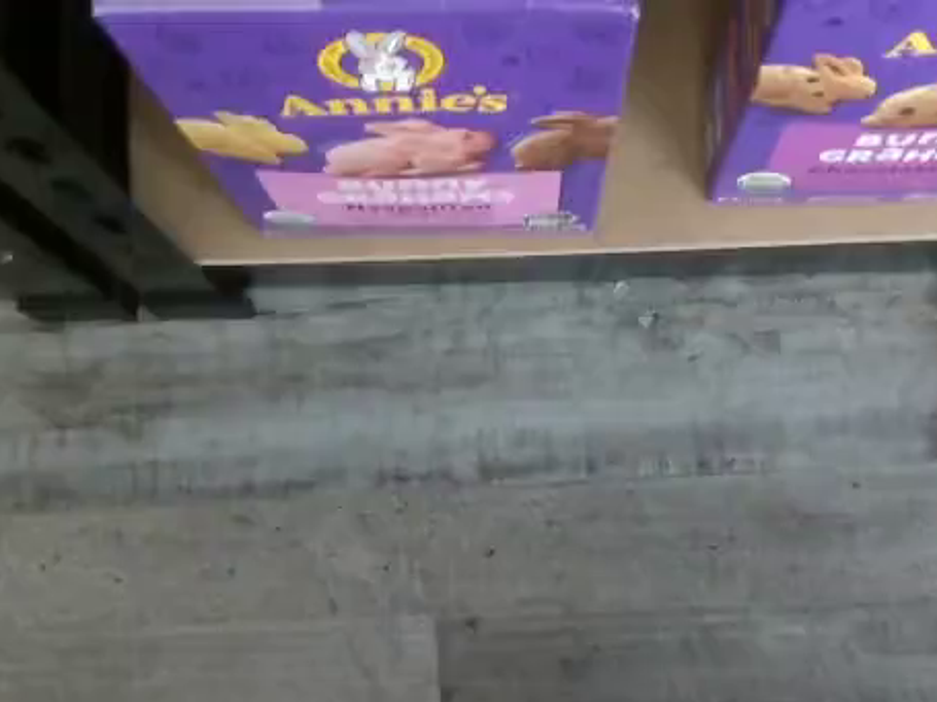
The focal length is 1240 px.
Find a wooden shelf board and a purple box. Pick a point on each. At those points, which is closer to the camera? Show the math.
Wooden shelf board: pixel (655, 211), depth ≈ 51.0 cm
Purple box: pixel (338, 114), depth ≈ 37.2 cm
Compare the depths: 37.2 < 51.0
Answer: purple box
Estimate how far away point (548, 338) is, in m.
0.578
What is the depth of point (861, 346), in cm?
57.3
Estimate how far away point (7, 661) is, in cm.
56.8
